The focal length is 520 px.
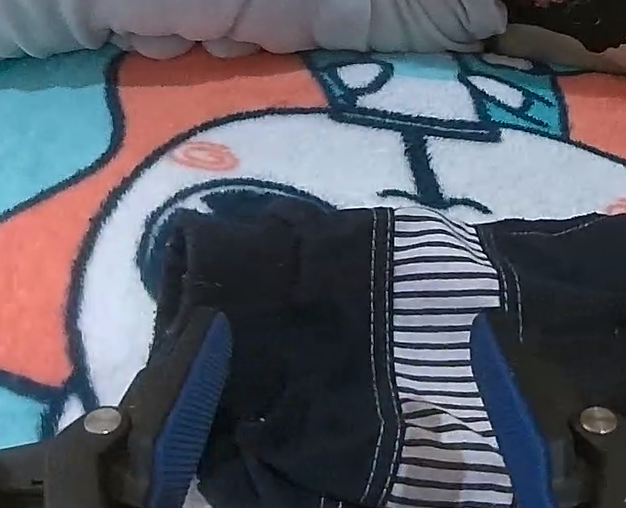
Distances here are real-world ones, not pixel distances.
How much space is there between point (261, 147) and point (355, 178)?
0.174ft

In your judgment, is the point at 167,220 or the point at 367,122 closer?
the point at 167,220

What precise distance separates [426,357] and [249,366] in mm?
61

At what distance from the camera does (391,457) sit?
0.144 meters

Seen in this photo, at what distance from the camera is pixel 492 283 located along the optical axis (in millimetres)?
181

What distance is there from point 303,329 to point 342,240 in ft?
0.123

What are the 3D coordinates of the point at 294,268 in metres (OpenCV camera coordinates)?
(-0.007, 0.005, 0.182)

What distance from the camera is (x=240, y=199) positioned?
24.7 cm

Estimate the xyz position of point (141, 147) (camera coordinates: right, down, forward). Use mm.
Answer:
(-94, -56, 266)

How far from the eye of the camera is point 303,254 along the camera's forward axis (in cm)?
18.5

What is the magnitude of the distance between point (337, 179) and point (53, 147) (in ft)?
0.524

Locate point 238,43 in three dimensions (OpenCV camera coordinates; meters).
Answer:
(-0.050, -0.135, 0.314)

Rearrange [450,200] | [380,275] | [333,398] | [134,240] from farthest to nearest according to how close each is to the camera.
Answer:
[450,200] → [134,240] → [380,275] → [333,398]

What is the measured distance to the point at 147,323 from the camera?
20.0cm

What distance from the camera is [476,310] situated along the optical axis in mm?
179

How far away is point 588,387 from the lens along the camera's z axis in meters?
0.163

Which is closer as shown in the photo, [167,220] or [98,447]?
[98,447]

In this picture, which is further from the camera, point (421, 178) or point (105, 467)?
point (421, 178)

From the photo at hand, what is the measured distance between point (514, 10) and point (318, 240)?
0.226 m

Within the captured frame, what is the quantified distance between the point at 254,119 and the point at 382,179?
8.3cm

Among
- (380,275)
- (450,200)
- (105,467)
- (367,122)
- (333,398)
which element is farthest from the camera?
(367,122)

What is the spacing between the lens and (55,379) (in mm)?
180

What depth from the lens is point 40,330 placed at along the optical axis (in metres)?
0.192
